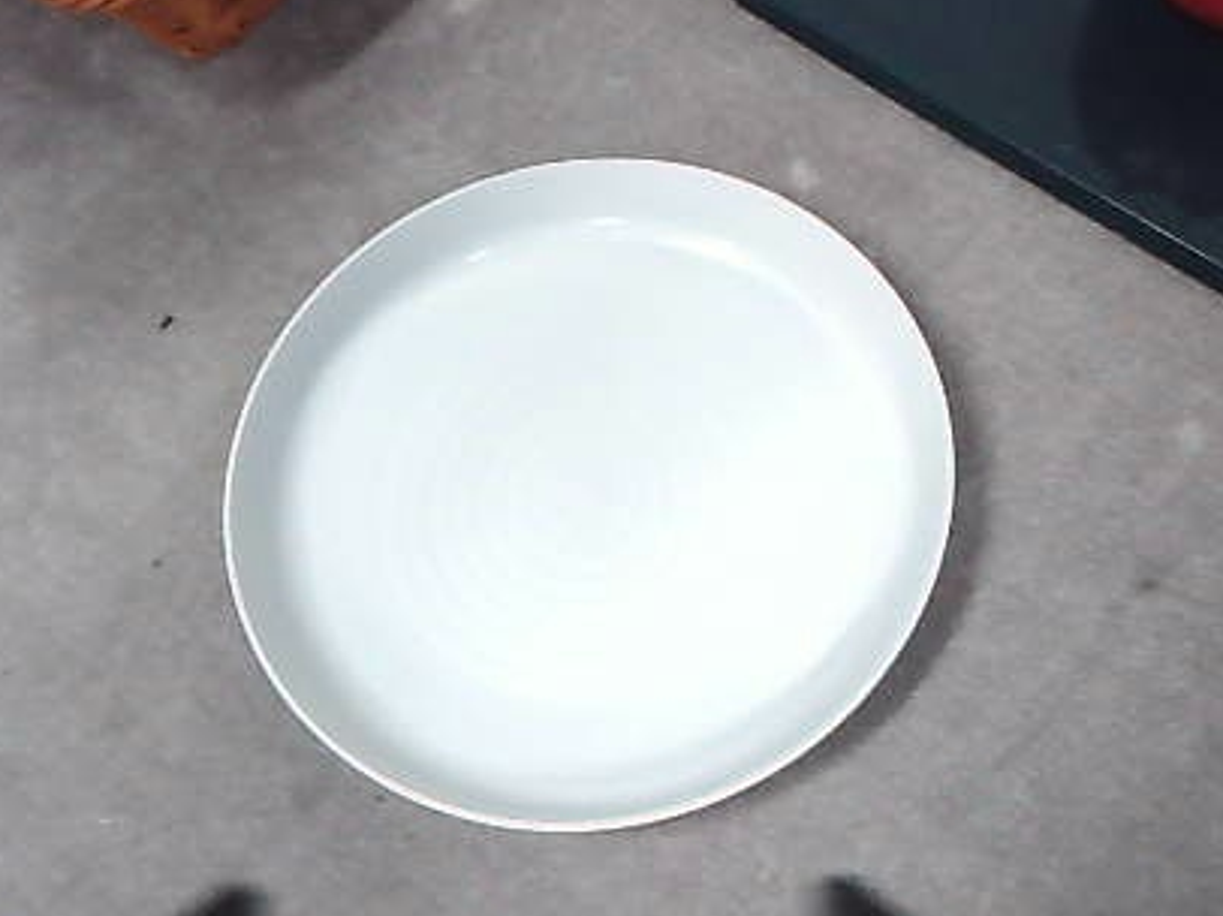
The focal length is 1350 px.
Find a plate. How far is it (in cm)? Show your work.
Location: (585, 519)
Edge pixels: (227, 495), (950, 495)
Size in pixels = 950 - 227 = 723 px
True size ~ 18.5 cm
Distance = focal length * true size / size in pixels = 1350 * 18.5 / 723 = 34.5 cm
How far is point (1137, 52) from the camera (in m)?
0.371
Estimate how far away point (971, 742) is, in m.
0.322
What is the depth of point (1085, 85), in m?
0.370
